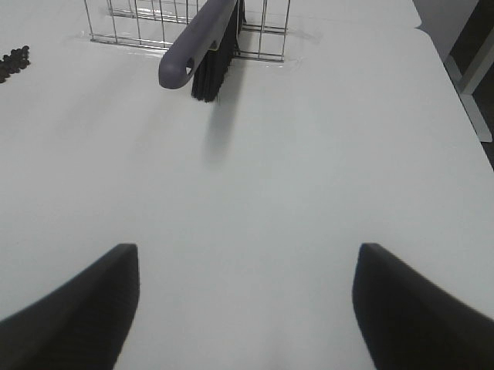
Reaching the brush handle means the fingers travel 4.0 cm left, 4.3 cm up and 15.0 cm forward.
